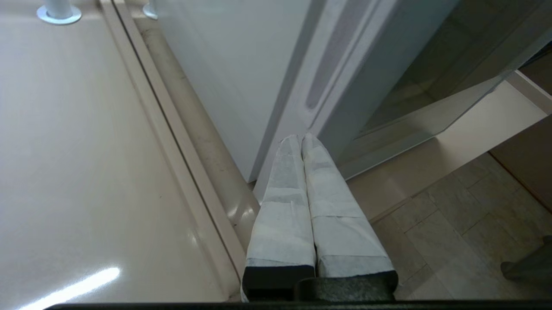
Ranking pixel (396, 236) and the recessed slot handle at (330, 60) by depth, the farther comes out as pixel (396, 236).
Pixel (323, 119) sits 19.4 cm from the camera.
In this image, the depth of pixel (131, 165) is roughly 35.5 cm.
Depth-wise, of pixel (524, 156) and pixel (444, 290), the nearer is pixel (444, 290).
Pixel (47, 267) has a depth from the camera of 27.5 cm.
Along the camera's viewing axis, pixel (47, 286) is 26.7 cm out.
